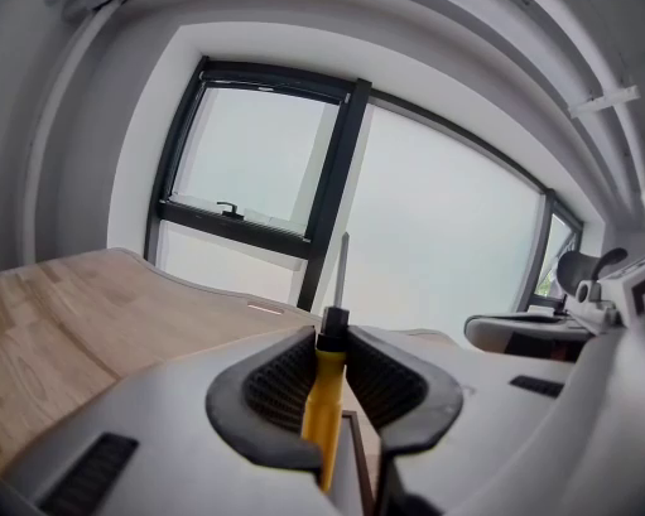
the screwdriver seen at (322, 396) depth (from camera): 101 mm
pixel (213, 270) depth (from camera): 969 mm
pixel (375, 276) depth (from camera): 1024 mm
